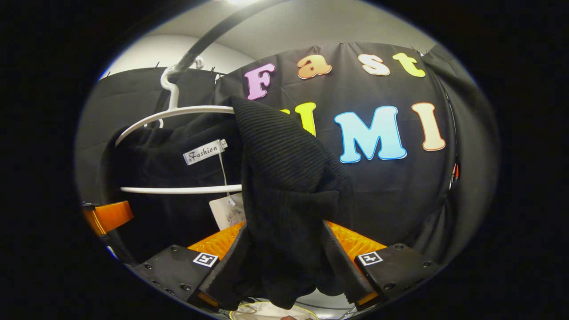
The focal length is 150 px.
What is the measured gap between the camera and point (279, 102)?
873 mm

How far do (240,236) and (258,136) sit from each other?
4.00 inches

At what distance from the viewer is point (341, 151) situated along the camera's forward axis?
721 millimetres

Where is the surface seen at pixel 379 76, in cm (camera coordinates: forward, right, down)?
(54.5, 55.1, -57.9)

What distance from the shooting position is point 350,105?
0.67 meters

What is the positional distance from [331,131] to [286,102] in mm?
364

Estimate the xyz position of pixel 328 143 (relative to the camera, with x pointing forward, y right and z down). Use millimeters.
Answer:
(754, 235, -124)

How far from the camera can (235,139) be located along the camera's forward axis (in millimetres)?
148

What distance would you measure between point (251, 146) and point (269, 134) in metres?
0.02

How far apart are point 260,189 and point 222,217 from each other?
71 mm

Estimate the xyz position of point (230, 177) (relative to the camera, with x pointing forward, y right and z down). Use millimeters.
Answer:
(154, -63, 19)

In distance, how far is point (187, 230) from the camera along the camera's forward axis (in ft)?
0.45

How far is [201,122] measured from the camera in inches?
5.75

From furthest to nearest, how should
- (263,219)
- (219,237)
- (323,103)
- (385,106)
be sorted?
(323,103)
(385,106)
(263,219)
(219,237)

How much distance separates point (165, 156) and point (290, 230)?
0.588ft

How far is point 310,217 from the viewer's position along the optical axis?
5.03 inches

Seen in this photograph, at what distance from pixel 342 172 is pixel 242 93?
3.666 ft

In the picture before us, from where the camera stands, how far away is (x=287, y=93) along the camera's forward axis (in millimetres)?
838

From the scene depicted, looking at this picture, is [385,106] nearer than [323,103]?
Yes

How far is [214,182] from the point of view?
0.484ft

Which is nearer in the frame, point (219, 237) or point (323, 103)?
point (219, 237)

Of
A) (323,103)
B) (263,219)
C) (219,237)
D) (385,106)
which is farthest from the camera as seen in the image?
(323,103)
